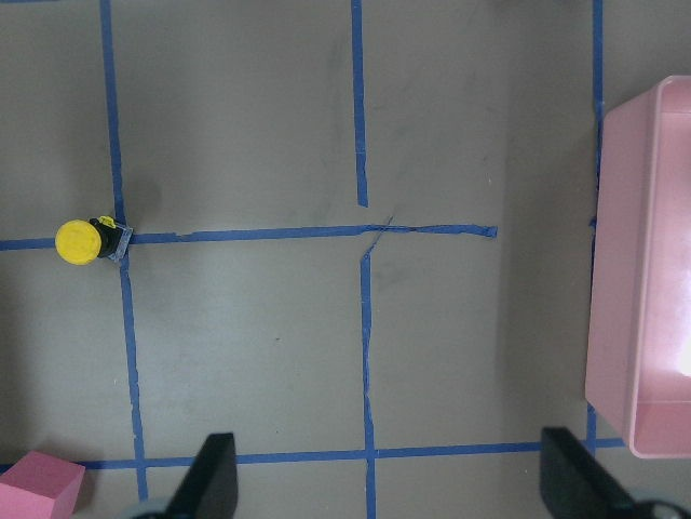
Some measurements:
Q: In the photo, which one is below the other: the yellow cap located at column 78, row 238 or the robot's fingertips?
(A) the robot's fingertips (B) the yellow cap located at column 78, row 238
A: (A)
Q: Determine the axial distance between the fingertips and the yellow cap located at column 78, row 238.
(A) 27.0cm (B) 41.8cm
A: (A)
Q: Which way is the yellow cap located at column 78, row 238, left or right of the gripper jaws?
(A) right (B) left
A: (B)
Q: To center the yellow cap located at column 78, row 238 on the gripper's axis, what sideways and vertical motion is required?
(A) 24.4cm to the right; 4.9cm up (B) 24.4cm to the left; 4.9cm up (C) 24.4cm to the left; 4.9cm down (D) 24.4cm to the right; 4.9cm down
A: (B)
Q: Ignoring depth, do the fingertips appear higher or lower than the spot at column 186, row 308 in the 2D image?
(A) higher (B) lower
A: (B)
